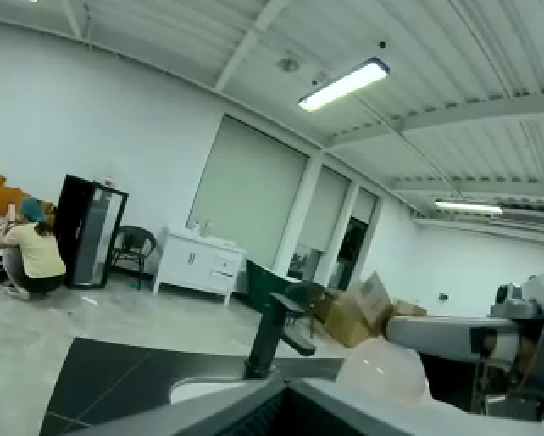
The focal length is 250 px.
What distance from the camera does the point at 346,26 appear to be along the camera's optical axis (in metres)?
1.823

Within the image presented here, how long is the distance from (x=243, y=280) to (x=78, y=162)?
2.662 m

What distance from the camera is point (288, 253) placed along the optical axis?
13.255 ft

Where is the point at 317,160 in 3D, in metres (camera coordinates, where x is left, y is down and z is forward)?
(-0.742, -0.955, 4.149)

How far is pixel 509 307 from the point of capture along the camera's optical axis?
0.152 meters

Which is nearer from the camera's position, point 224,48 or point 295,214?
point 224,48

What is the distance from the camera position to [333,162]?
431.3 centimetres

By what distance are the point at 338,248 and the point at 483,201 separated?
2659 millimetres

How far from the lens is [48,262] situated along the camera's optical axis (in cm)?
160.5

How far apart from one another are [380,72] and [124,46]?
9.568ft

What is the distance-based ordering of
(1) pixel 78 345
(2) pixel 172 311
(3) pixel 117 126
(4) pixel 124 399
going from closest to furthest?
(4) pixel 124 399 → (1) pixel 78 345 → (2) pixel 172 311 → (3) pixel 117 126

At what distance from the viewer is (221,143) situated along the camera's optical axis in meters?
3.566

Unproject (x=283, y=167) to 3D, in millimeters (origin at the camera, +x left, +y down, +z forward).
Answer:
(-183, -800, 3999)

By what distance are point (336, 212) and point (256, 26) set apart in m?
3.255

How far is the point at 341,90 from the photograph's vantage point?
87.50 inches

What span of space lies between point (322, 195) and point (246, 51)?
2.640 meters

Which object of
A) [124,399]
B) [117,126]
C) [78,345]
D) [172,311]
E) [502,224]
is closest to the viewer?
[124,399]

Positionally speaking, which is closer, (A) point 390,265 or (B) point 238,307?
(B) point 238,307

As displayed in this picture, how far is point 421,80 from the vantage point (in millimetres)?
2072

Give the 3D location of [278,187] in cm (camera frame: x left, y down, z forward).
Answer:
(-10.4, -47.8, 398.6)

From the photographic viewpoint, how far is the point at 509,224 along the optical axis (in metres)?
3.388

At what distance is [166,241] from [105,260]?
0.700 metres
